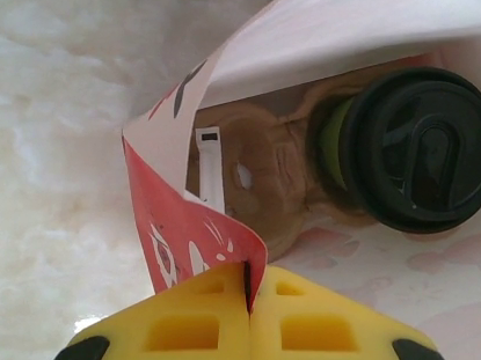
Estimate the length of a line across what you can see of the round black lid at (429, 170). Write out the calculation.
Real size ≈ 9.3 cm
Endpoints: (375, 83), (462, 222)
Apparent size = √((462 − 375)² + (222 − 83)²) = 164 px
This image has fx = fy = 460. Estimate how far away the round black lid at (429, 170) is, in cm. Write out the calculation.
Distance = focal length × real size / apparent size = 460 × 9.3 / 164 = 26.1 cm
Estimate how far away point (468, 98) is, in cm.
25.1
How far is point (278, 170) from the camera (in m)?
0.314
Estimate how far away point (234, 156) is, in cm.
31.4
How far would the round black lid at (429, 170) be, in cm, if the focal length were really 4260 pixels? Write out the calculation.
Distance = focal length × real size / apparent size = 4260 × 9.3 / 164 = 241.6 cm
